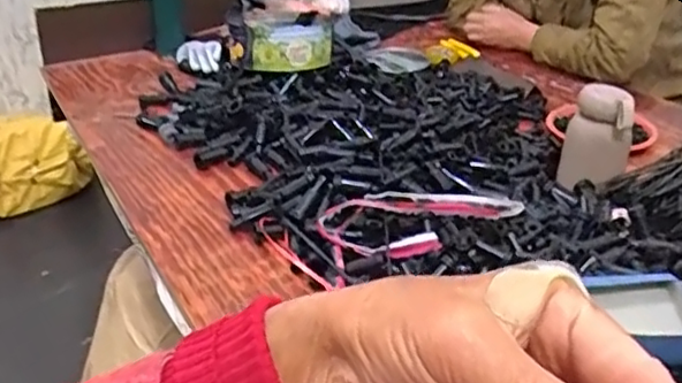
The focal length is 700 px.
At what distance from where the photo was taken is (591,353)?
21.6 cm

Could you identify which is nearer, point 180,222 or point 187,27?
point 180,222

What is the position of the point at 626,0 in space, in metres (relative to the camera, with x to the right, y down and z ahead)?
(0.568, -0.381, 1.394)

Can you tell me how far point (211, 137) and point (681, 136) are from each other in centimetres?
78.1

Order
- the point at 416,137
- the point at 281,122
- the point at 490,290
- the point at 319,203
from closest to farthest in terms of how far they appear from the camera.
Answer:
the point at 490,290 → the point at 319,203 → the point at 416,137 → the point at 281,122

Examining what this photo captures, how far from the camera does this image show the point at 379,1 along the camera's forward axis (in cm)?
183.3

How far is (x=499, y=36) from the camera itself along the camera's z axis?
1.62 metres

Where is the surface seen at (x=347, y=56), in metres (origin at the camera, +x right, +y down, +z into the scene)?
(0.013, -0.283, 1.463)

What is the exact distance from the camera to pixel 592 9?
1.44m

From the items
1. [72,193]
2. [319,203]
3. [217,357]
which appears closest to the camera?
[217,357]

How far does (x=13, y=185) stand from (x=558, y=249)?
2256 millimetres

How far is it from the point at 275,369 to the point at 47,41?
145.5 cm

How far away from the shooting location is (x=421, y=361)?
0.21 meters

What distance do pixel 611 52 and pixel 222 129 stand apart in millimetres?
768

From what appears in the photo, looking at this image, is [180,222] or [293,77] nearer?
[180,222]

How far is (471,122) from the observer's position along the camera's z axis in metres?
1.11

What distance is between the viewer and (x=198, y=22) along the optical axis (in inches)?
66.30

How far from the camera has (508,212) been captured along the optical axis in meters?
0.80

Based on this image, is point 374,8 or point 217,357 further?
point 374,8

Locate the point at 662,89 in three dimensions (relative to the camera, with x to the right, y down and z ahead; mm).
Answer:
(748, -238, 1630)

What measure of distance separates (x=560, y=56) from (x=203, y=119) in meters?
0.78

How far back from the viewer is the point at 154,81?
1.37 m

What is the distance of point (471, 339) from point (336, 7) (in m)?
1.58
